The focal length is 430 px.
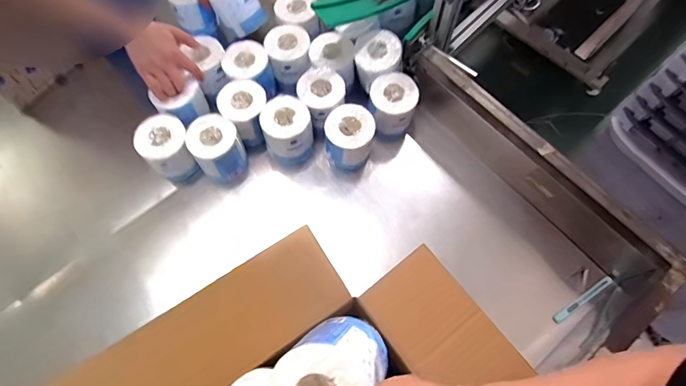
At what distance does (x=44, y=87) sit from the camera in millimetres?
1002

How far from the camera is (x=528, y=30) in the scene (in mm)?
2139

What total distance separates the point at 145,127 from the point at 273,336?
482 mm

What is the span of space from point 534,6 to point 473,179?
1.739m

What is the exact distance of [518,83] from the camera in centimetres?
210.6

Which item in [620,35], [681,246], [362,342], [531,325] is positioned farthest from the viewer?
[620,35]

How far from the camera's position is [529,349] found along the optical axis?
3.220ft

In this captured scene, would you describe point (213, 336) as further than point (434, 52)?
No

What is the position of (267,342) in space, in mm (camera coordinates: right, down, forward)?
(-124, 248, 704)

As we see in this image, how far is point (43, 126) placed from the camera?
1016 mm

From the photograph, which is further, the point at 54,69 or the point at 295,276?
the point at 54,69

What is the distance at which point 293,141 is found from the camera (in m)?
0.858

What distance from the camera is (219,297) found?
69.3cm

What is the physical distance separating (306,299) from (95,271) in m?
0.432

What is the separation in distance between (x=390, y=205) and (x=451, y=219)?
133mm

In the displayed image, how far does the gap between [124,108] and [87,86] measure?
0.319 feet

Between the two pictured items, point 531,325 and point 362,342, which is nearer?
point 362,342

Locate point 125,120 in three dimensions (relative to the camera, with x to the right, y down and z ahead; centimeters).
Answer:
(-57.8, -19.3, 113.4)

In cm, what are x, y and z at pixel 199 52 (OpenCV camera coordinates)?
(-30.7, -30.0, 90.7)

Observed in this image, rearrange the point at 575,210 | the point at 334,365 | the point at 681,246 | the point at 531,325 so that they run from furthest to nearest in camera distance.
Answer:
the point at 681,246
the point at 531,325
the point at 575,210
the point at 334,365

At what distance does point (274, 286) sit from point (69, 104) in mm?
734

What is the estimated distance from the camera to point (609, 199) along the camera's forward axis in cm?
73.3

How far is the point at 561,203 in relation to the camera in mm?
834
